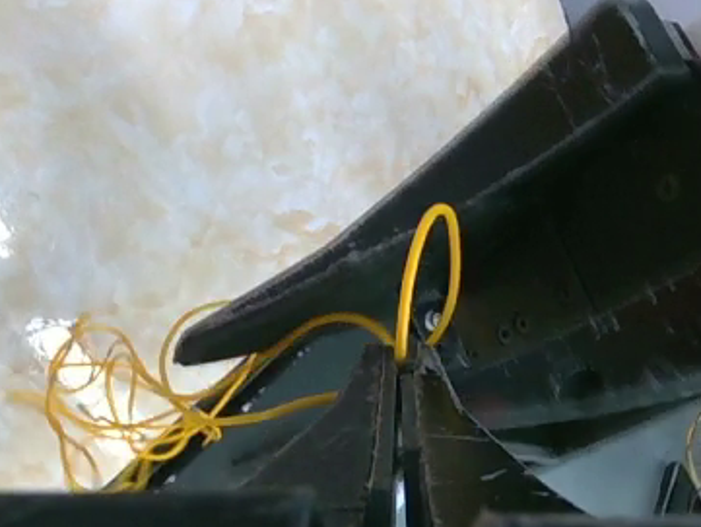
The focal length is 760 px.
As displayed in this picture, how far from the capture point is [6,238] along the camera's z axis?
32.6 cm

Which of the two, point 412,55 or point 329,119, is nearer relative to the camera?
point 329,119

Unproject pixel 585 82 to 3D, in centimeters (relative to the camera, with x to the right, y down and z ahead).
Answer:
(4.6, -3.5, 14.4)

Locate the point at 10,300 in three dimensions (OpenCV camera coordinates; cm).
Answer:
(-14.2, 1.6, 32.6)

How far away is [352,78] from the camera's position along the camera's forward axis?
1.563 ft

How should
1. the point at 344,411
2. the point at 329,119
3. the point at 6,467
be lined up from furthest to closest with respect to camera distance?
1. the point at 329,119
2. the point at 6,467
3. the point at 344,411

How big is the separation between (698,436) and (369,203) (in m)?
0.540

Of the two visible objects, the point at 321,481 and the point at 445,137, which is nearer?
the point at 321,481

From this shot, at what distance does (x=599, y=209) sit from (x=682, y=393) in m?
0.040

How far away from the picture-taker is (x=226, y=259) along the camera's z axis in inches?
15.87

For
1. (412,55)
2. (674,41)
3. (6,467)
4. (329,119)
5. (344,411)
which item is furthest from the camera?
(412,55)

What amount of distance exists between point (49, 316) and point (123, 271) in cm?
4.0

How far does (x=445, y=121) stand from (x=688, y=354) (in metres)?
0.424

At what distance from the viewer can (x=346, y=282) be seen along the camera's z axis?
0.543ft

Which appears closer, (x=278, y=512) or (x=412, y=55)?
(x=278, y=512)

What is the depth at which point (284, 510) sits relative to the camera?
0.037 meters

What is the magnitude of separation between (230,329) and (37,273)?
0.197 meters

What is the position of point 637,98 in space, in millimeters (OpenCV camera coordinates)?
(54, -31, 139)

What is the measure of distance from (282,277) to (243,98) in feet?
0.874

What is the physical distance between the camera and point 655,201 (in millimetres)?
145

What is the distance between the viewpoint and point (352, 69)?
47.7 centimetres

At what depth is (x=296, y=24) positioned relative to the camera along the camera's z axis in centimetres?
44.6

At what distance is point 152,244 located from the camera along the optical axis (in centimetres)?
37.3
